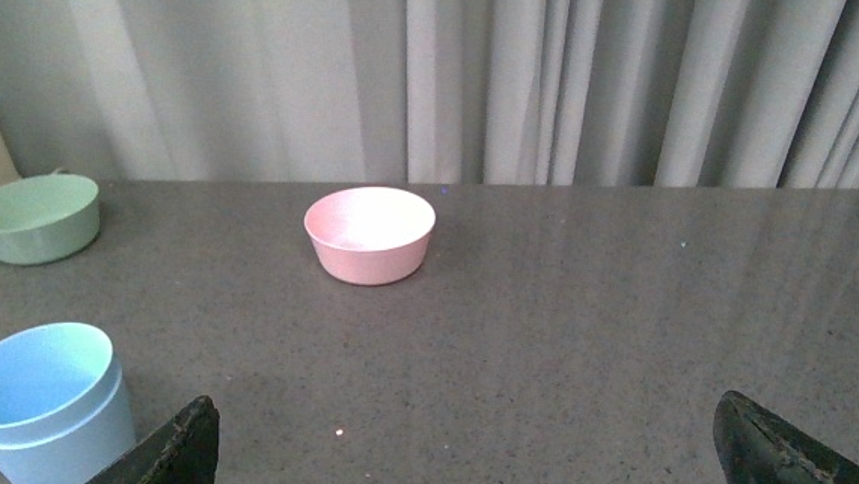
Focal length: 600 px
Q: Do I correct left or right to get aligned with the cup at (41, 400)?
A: left
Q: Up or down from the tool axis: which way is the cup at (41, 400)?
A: down
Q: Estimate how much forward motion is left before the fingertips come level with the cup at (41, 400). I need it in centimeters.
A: 19
